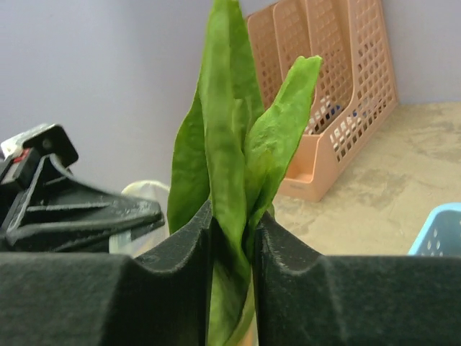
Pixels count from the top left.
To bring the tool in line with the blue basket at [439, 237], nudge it right.
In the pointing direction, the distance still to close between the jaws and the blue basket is 3 cm.
